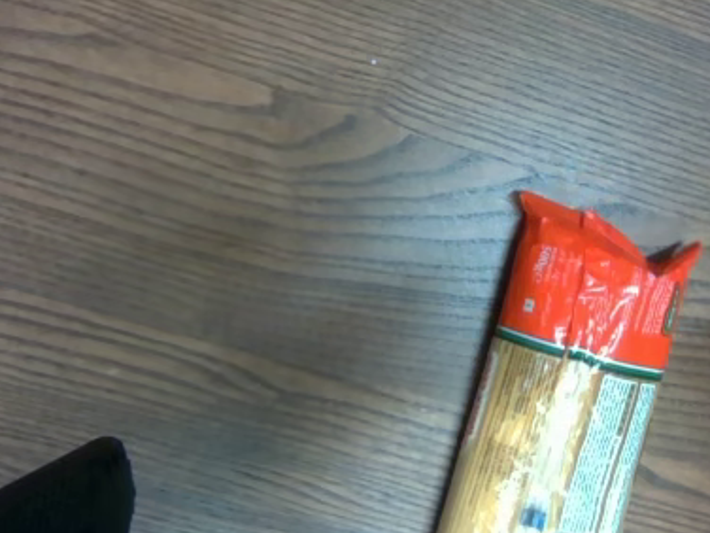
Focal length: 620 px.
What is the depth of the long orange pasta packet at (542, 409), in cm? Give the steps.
True span: about 7.9 cm
Edge pixels: (477, 393), (644, 435)
Span in pixels = sqrt((644 - 477)^2 + (435 - 393)^2) = 172 px
Distance from the camera = focal length * true span / span in pixels = 620 * 7.9 / 172 = 28.5 cm
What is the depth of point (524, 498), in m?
0.27
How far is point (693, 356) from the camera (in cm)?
32.0
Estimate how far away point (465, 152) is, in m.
0.30
